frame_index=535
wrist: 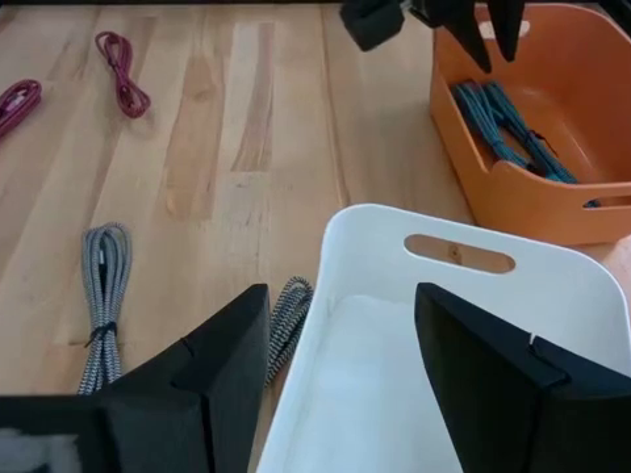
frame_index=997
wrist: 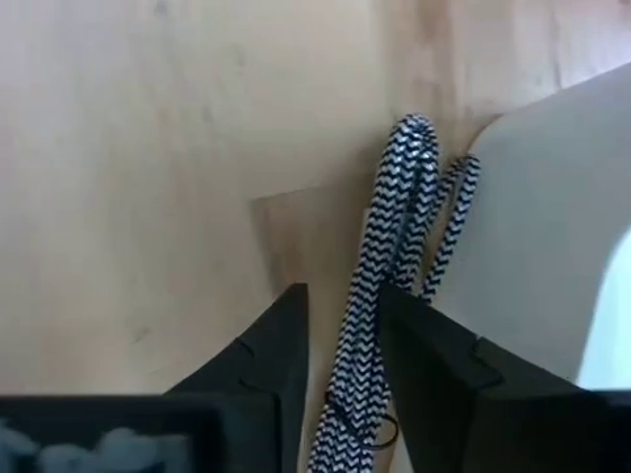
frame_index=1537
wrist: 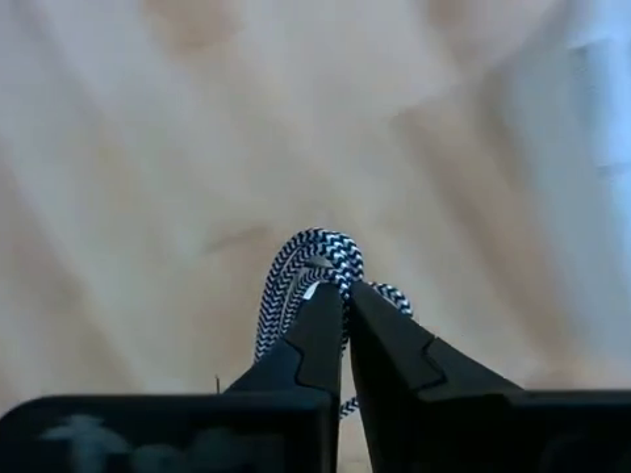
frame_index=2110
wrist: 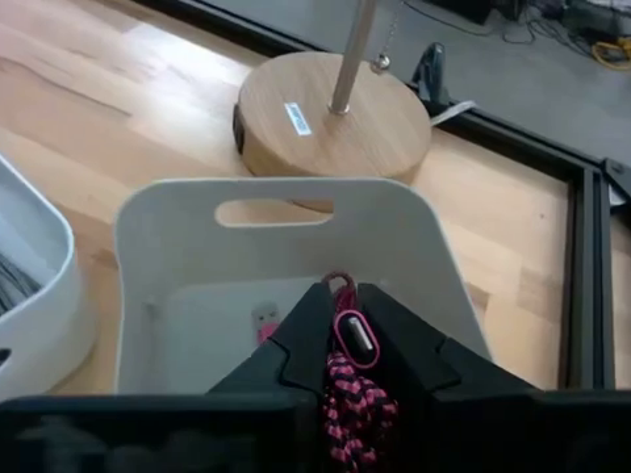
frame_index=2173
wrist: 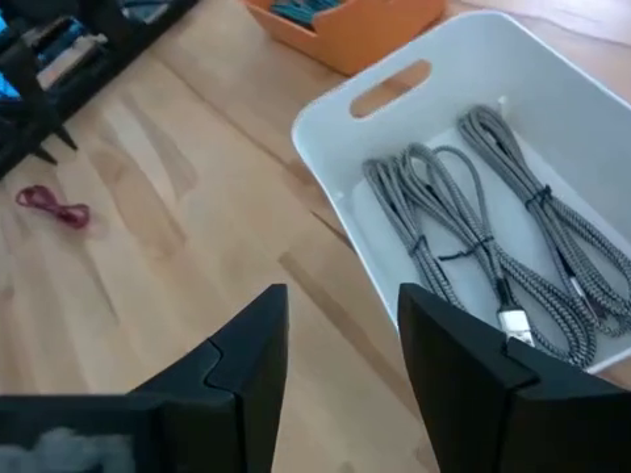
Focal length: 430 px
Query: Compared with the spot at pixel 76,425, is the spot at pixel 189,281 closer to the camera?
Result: No
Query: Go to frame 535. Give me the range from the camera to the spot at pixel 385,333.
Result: 0.259 m
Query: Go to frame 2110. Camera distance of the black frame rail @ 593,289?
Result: 0.275 m
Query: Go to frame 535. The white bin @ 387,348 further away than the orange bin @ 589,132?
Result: No
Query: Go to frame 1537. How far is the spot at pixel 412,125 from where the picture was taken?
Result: 0.228 m
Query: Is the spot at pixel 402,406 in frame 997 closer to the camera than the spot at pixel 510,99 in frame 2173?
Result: Yes
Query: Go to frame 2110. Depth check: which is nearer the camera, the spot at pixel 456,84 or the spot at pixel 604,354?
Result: The spot at pixel 604,354
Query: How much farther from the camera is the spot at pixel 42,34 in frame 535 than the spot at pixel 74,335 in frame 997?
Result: 0.356 m
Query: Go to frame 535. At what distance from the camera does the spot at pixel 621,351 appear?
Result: 0.191 m
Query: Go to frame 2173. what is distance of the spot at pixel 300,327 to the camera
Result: 0.284 m
